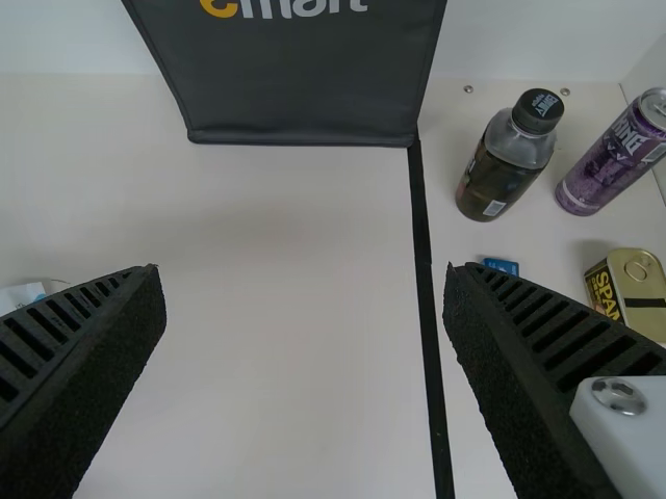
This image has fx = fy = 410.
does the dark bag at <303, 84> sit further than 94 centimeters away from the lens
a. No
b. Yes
a.
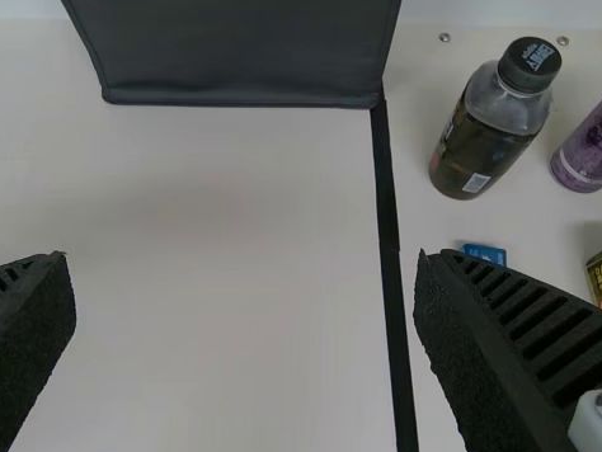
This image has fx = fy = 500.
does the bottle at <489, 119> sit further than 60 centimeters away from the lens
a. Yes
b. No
b.
